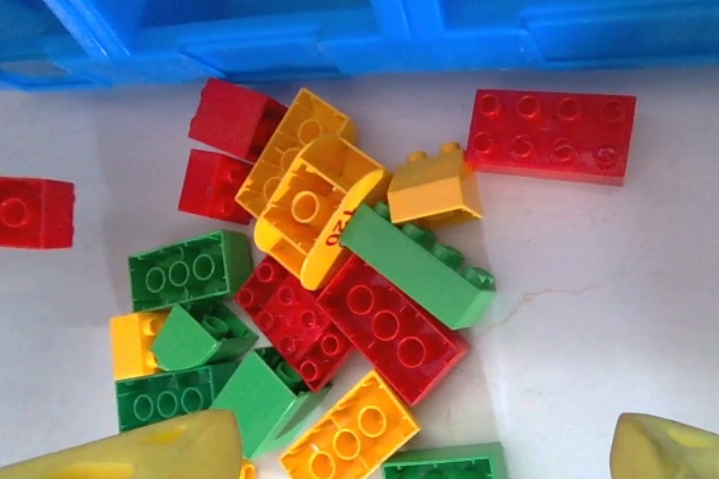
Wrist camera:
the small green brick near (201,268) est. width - 3.1 cm
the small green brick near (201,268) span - 6.6 cm
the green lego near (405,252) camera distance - 20.9 cm
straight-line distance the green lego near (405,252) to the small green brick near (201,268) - 11.5 cm
